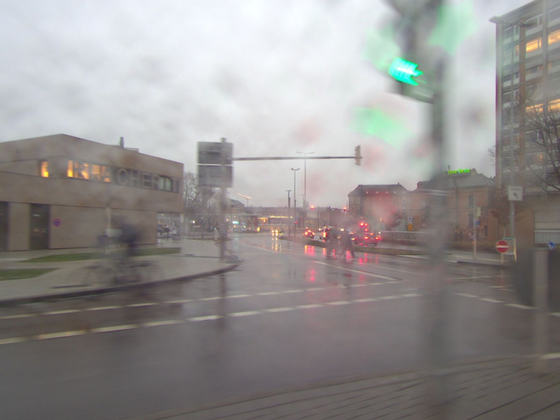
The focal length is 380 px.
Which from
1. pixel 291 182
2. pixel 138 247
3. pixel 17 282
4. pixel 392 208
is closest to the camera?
pixel 138 247

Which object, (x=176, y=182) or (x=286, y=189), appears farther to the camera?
(x=286, y=189)

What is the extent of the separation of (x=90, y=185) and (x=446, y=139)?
2888cm

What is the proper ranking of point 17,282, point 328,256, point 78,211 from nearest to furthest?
1. point 17,282
2. point 328,256
3. point 78,211

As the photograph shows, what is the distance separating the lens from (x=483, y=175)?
2014 centimetres

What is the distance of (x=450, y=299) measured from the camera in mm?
18945

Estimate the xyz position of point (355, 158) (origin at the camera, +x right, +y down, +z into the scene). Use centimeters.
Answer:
(452, -297, 2259)

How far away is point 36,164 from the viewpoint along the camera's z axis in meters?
26.4

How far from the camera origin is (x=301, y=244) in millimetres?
75955

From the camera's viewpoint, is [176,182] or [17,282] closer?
[17,282]

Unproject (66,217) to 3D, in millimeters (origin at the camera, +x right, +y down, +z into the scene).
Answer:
(-14659, 518, 25633)

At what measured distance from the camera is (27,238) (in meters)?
23.5

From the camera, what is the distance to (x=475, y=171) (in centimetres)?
2039

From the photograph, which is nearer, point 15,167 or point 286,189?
point 15,167

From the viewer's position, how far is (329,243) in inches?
867

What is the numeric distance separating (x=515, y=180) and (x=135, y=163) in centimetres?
2705

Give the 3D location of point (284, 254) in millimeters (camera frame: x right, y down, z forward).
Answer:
(997, 8679, 76138)

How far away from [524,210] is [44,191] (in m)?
28.3

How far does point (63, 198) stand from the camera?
25.4 meters

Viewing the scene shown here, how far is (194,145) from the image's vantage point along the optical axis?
20.2 metres

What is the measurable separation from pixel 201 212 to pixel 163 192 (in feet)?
72.0

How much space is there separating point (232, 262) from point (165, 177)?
2217 centimetres

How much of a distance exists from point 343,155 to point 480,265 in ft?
29.7
